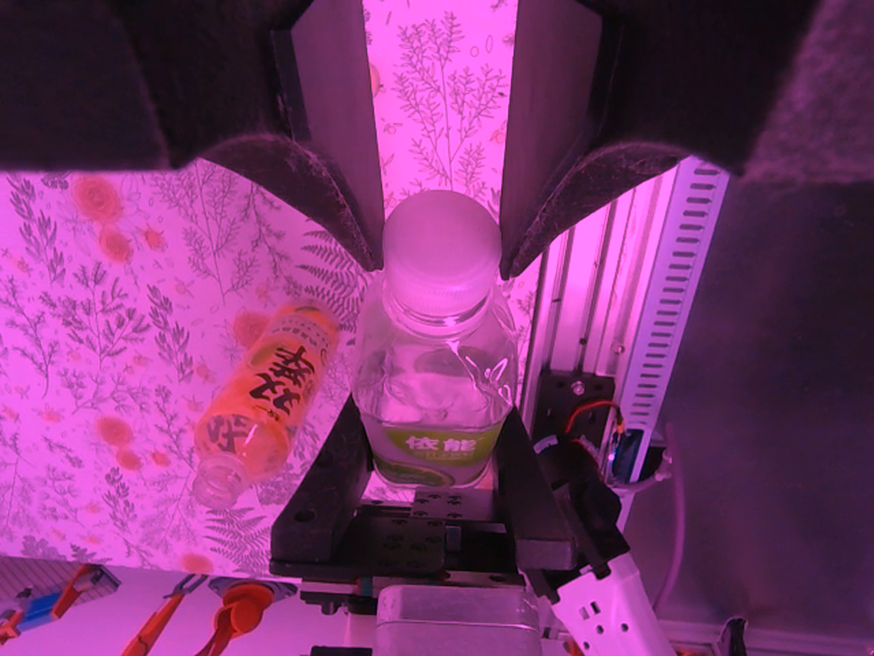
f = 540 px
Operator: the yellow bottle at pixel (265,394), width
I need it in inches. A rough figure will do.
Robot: 2 inches
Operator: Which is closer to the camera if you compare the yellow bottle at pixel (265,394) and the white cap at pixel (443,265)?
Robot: the white cap
